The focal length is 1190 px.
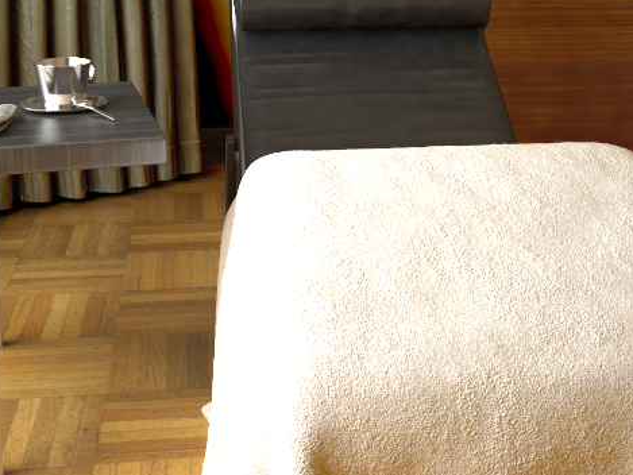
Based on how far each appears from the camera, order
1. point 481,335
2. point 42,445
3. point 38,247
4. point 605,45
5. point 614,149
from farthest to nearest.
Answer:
point 605,45
point 38,247
point 42,445
point 614,149
point 481,335

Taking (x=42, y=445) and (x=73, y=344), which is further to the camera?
(x=73, y=344)

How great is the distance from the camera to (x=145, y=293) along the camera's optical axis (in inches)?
106

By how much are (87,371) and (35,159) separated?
606mm

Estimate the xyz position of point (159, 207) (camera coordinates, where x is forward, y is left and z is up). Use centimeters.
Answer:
(333, 43, 9)

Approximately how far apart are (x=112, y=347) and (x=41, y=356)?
0.14 meters

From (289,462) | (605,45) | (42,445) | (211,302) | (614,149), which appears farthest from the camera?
(605,45)

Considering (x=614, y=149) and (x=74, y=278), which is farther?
(x=74, y=278)

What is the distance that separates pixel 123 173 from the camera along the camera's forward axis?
3.46 meters

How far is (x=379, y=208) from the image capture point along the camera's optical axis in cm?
162

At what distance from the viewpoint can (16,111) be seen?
6.73 ft

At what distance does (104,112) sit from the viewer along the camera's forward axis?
2.00 m

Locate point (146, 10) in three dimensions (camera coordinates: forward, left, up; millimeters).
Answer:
(3390, 490, 650)

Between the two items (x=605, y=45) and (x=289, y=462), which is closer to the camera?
(x=289, y=462)

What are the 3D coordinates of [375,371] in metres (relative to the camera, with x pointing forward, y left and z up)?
(1.40, -0.07, -0.15)

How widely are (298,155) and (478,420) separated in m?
0.54

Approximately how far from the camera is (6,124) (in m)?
1.91

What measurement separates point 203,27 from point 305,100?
1333 millimetres

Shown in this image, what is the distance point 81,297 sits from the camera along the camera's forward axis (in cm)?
268

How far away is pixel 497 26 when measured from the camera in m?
3.38

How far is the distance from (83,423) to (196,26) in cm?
189

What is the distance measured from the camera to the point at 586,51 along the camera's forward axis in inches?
135

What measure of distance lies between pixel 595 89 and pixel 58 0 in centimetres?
156
